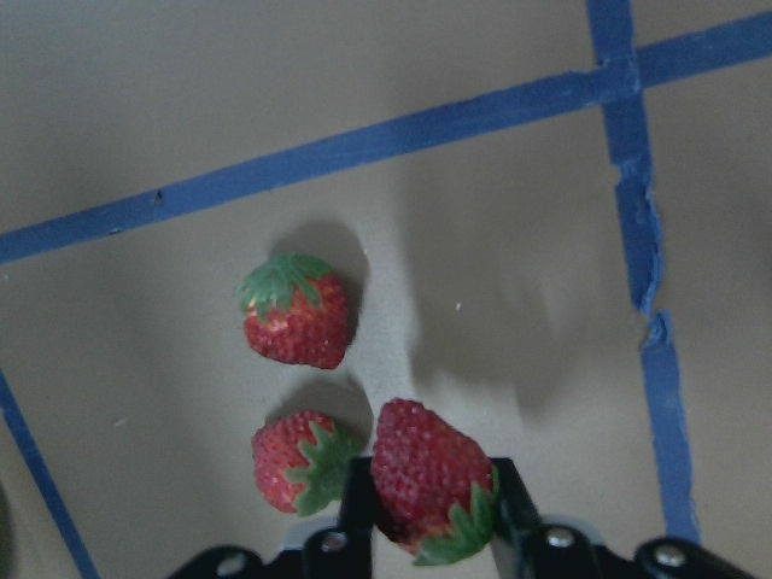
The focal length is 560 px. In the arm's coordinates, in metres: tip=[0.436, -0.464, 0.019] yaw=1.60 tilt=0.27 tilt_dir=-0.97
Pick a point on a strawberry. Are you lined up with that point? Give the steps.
Strawberry: at (293, 296)
Where the gripper would land: (430, 492)
Offset right in the picture ≈ -0.036 m
Offset up in the picture ≈ 0.058 m
Picture right, in the arm's axes = (cos(yaw), sin(yaw)) = (cos(1.60), sin(1.60)) = (-0.029, 1.000)
Picture up, in the arm's axes = (-sin(yaw), cos(yaw)) = (-1.000, -0.029)
Move = offset right × picture right + offset up × picture up = -0.036 × (-0.029, 1.000) + 0.058 × (-1.000, -0.029) = (-0.057, -0.038) m
Goal = tip + move = (0.436, -0.464) + (-0.057, -0.038) = (0.379, -0.502) m
Length of the move = √((-0.057)² + (-0.038)²) = 0.069 m
Lined up (within 0.02 m)? 0.069 ≥ 0.02, so no
